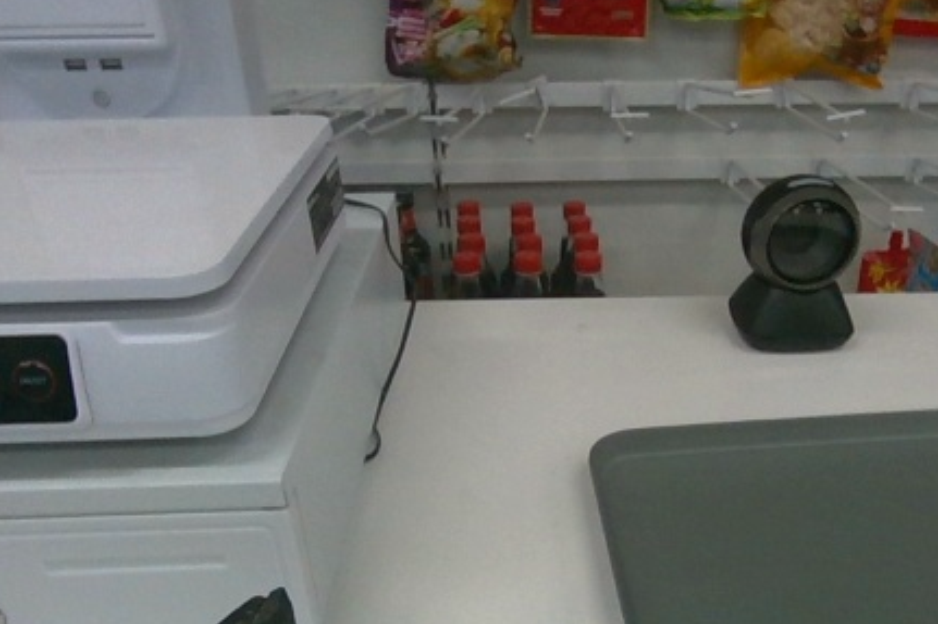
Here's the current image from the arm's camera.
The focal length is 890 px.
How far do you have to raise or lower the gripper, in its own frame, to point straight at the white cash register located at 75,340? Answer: down by 7.6cm
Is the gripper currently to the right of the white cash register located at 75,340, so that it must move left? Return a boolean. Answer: true
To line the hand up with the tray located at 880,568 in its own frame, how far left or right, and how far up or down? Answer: right by 15.9cm, down by 24.5cm
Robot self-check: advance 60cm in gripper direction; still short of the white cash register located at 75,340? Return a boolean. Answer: false
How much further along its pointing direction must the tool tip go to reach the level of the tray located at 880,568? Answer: approximately 29.7cm
